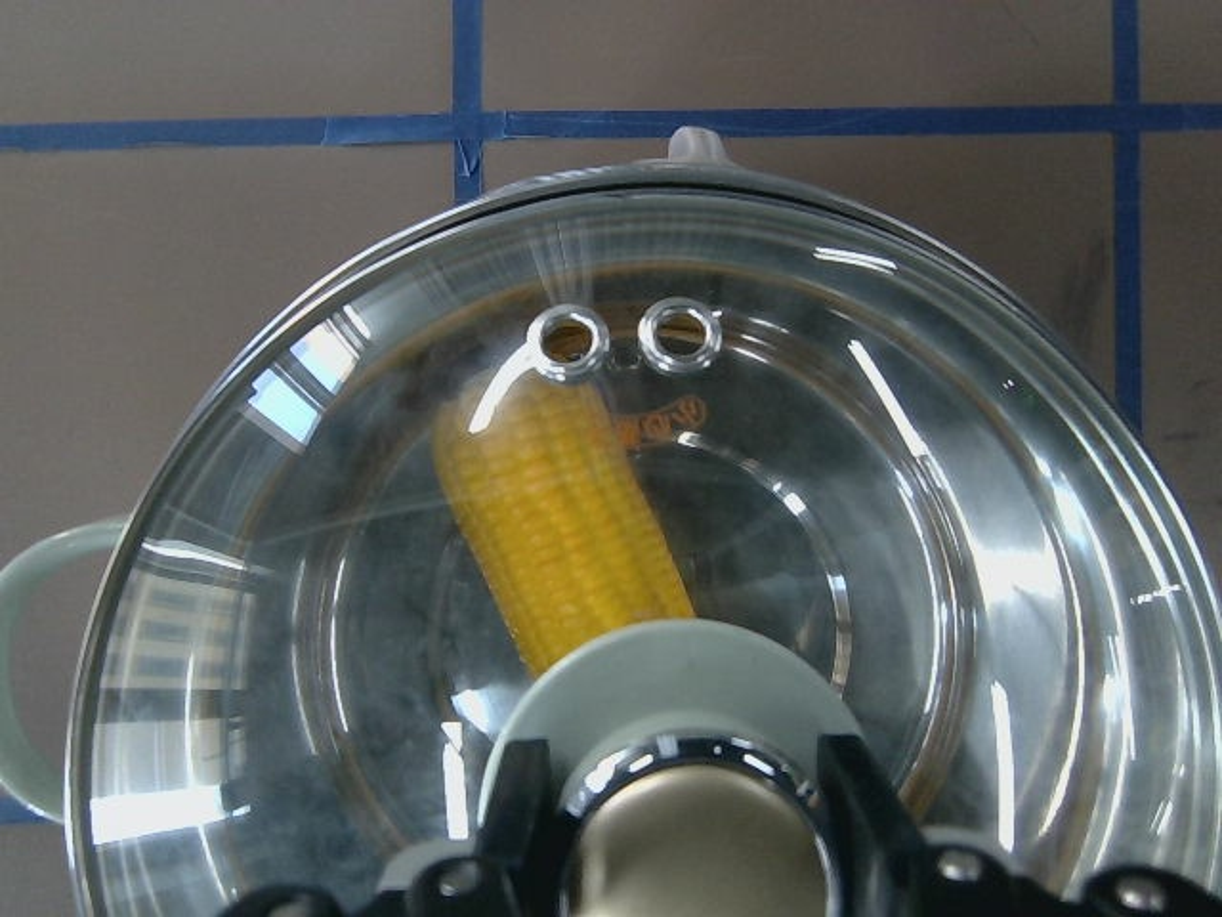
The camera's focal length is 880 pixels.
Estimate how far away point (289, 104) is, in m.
0.309
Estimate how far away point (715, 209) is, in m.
0.198
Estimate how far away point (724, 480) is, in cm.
26.0
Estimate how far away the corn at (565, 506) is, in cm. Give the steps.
True size ≈ 4.8 cm
Edge pixels: (472, 549), (632, 477)
Size in the image = sqrt((632 - 472)^2 + (549 - 477)^2) = 175 px
Distance = focal length * true size / size in the image = 880 * 4.8 / 175 = 24.1 cm
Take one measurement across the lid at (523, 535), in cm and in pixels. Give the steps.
True size ≈ 23.0 cm
Edge pixels: (123, 545), (1181, 519)
Size in the image = sqrt((1181 - 123)^2 + (545 - 519)^2) = 1058 px
